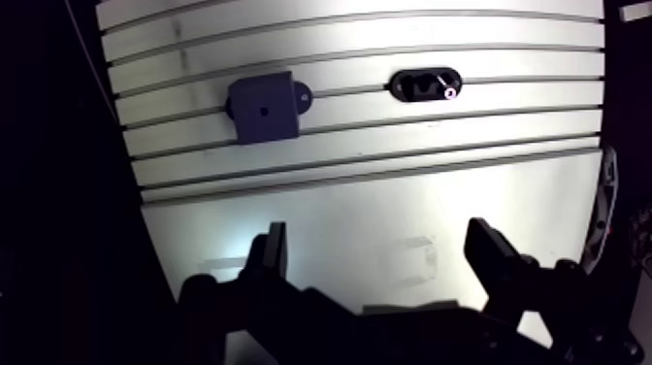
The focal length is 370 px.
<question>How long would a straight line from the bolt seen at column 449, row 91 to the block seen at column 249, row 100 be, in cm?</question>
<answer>Just about 25.5 cm.</answer>
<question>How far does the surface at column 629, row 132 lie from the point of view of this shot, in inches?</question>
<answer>The surface at column 629, row 132 sits about 20.1 in away.</answer>
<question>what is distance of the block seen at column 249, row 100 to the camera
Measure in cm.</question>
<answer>Maybe 42.7 cm.</answer>
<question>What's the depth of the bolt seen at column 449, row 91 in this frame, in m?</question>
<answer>0.452 m.</answer>
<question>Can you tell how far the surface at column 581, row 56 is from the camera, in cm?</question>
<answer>Maybe 46.2 cm.</answer>
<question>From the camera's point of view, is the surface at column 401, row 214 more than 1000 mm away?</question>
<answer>No</answer>
